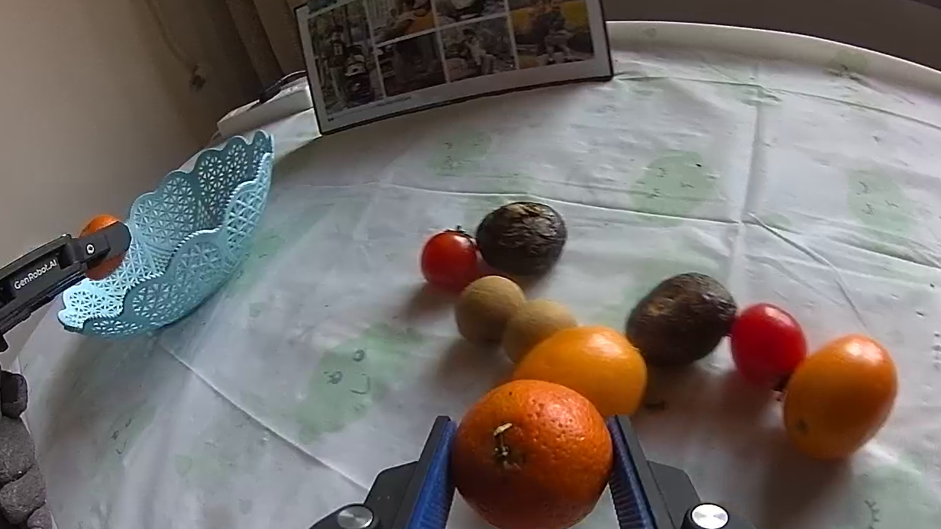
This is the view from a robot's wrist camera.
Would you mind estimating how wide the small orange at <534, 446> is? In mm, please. 35 millimeters
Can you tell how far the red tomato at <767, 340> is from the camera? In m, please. 0.141 meters
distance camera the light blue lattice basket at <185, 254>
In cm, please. 20.5 centimeters
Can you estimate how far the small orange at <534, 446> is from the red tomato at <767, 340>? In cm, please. 9.1 centimeters
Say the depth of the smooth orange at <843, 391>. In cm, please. 11.2 centimeters
